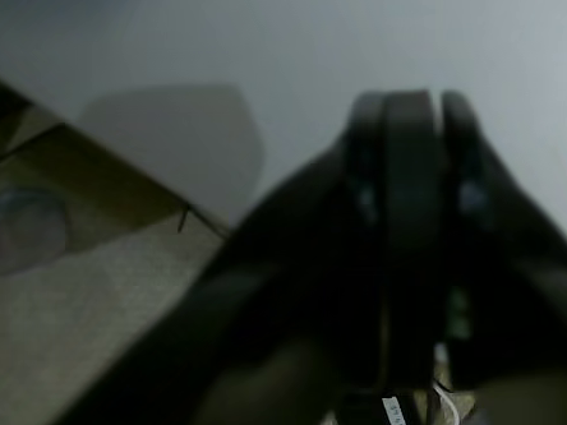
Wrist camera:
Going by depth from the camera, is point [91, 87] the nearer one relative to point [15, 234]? Yes
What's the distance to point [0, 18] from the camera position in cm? 18.5 centimetres
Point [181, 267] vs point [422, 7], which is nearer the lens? Point [422, 7]
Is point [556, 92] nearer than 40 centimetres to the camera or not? Yes
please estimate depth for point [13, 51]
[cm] 18.6 centimetres
